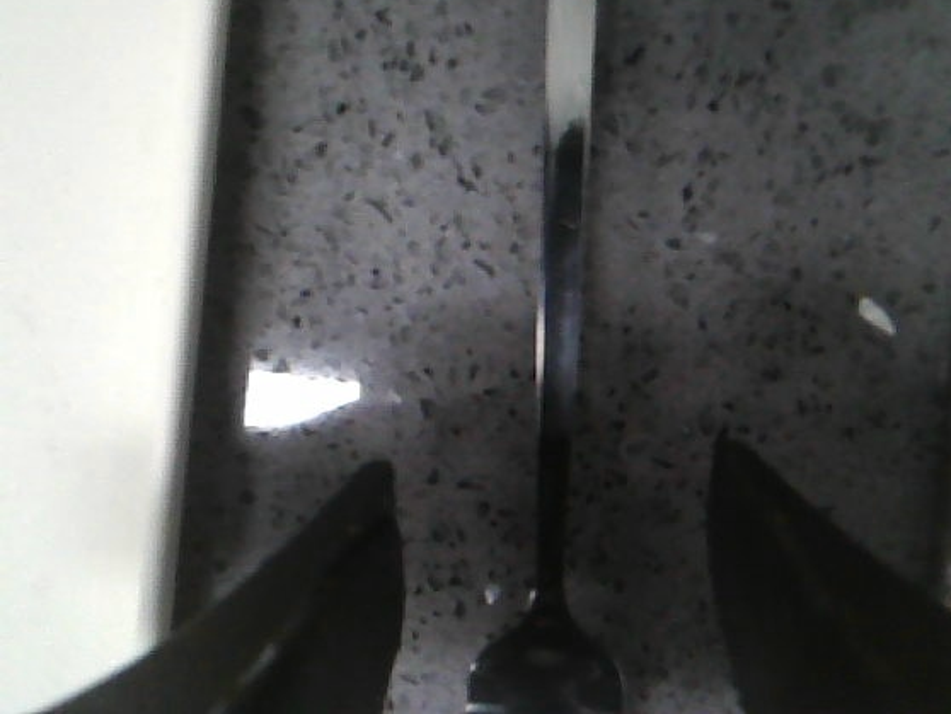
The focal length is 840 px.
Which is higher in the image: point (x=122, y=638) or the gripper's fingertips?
the gripper's fingertips
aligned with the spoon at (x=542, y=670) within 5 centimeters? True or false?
true
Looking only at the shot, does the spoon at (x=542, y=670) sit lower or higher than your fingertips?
lower
